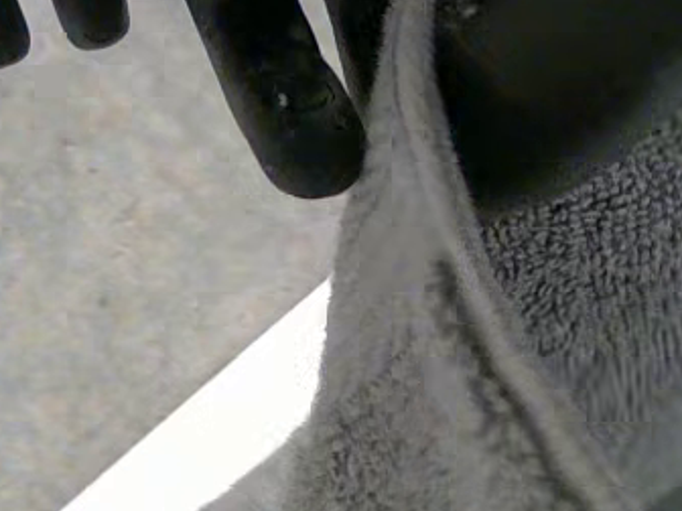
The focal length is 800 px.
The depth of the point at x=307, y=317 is 62.3 cm.
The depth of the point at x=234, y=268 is 63.2 cm.
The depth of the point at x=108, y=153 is 59.0 cm.
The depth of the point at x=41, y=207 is 56.9 cm.
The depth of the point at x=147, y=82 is 60.2 cm.
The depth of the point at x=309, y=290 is 66.0 cm.
